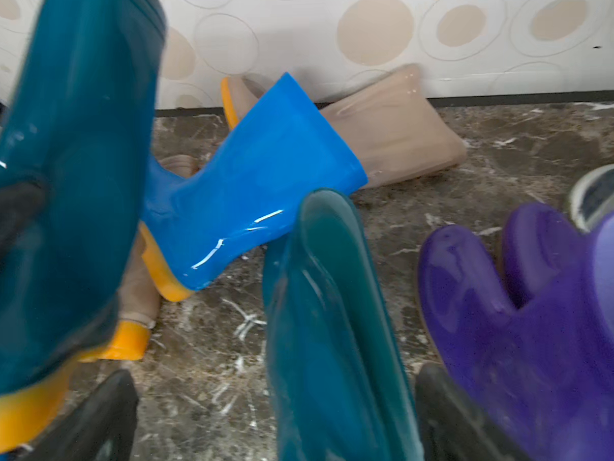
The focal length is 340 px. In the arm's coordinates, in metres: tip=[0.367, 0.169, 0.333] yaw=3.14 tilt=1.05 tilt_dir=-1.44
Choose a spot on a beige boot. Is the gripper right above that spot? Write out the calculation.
Beige boot: pixel (139, 295)
Going straight down, the gripper lands at: (347, 416)
Offset right in the image ≈ -0.239 m
Offset up in the image ≈ 0.117 m
Image right, in the arm's axes = (cos(yaw), sin(yaw)) = (cos(3.14), sin(3.14)) = (-1.000, 0.002)
Image up, in the arm's axes = (-sin(yaw), cos(yaw)) = (-0.002, -1.000)
Move = offset right × image right + offset up × image up = -0.239 × (-1.000, 0.002) + 0.117 × (-0.002, -1.000) = (0.239, -0.117) m
Goal = tip + move = (0.367, 0.169) + (0.239, -0.117) = (0.606, 0.052) m
Length of the move = √(0.239² + (-0.117)²) = 0.266 m
Lined up (within 0.02 m)? 0.266 ≥ 0.02, so no
